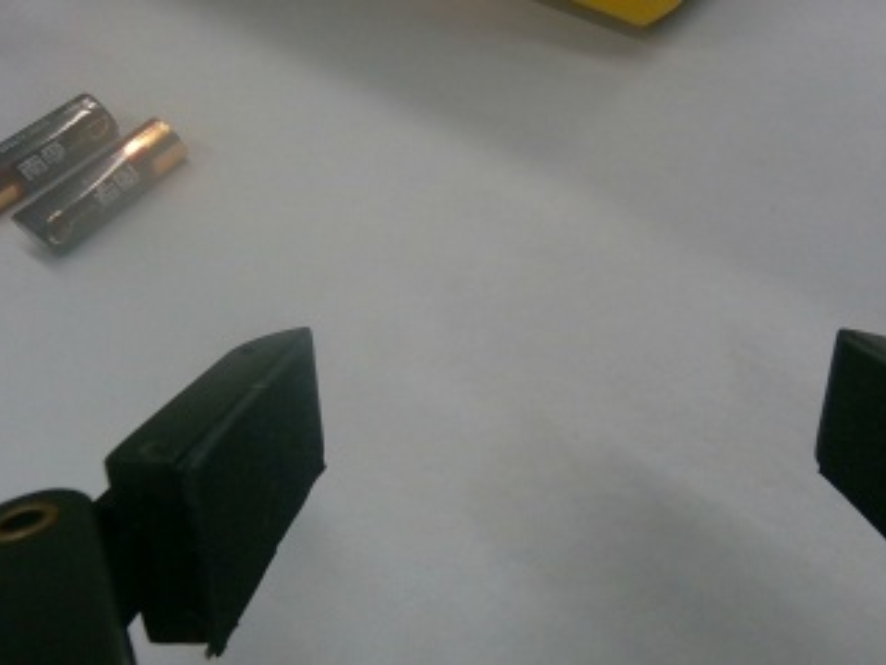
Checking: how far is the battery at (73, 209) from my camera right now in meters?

0.163 metres

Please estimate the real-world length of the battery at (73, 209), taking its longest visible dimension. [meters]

0.047 metres

